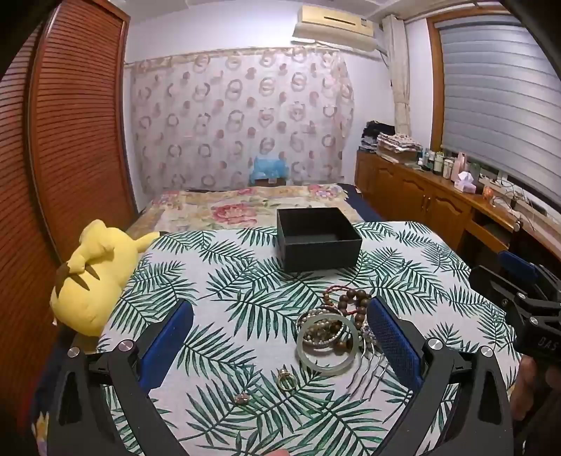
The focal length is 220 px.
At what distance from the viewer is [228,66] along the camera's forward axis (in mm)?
1548

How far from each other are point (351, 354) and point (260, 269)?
7.96 inches

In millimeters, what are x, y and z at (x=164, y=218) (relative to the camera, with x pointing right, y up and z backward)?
(-651, 113, -1084)

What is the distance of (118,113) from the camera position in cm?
84.7

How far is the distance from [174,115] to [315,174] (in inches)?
63.34

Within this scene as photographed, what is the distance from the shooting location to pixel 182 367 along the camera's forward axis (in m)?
0.199

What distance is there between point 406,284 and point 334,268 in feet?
0.430

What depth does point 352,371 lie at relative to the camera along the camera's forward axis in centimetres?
20.1

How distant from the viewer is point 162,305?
277 mm

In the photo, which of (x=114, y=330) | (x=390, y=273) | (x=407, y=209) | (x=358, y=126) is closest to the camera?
(x=114, y=330)

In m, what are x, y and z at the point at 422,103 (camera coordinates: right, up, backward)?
(1.375, 1.312, -1.447)

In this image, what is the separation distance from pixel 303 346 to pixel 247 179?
211.1 cm

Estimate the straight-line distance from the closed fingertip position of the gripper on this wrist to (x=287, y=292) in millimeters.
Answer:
187

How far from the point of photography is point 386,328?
84mm

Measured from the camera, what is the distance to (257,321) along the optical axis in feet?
0.875

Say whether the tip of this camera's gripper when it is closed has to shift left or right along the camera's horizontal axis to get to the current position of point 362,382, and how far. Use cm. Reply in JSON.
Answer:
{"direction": "right", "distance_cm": 9.0}

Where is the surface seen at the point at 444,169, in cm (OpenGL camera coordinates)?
(131.5, 55.2, -129.6)

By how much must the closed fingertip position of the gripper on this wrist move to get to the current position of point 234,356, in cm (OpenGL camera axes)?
(-5.3, -10.1, -9.0)

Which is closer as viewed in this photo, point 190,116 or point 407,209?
point 407,209

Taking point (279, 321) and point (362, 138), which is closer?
point (279, 321)

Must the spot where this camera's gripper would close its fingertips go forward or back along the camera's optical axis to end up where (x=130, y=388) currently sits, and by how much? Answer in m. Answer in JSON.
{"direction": "back", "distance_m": 0.089}

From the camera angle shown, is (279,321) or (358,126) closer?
(279,321)

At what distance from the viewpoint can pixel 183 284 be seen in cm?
31.8

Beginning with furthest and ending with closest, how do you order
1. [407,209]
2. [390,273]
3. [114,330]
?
1. [407,209]
2. [390,273]
3. [114,330]

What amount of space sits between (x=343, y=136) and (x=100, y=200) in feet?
7.285

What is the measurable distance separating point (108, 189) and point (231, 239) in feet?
3.234

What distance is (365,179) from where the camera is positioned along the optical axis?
2110 millimetres
